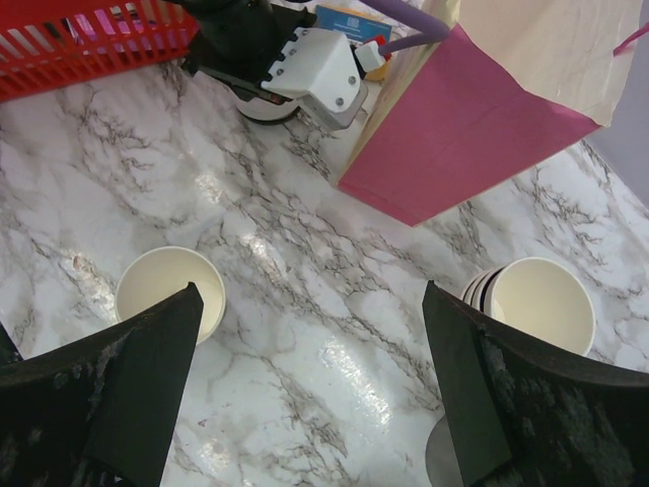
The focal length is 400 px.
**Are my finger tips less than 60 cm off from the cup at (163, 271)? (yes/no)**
yes

